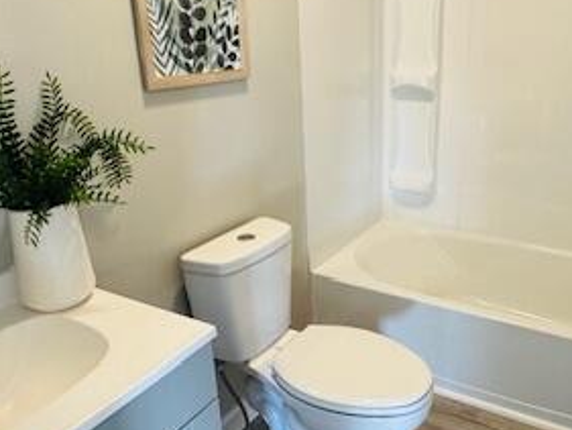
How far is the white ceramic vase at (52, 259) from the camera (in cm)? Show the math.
Opposite edges: (50, 210), (61, 311)
Physical span ≈ 20.8 cm
Apparent span = √((61 - 50)² + (311 - 210)²) = 102 px
Focal length ≈ 530 px
Depth = focal length · physical span / apparent span = 530 · 20.8 / 102 = 108.1 cm
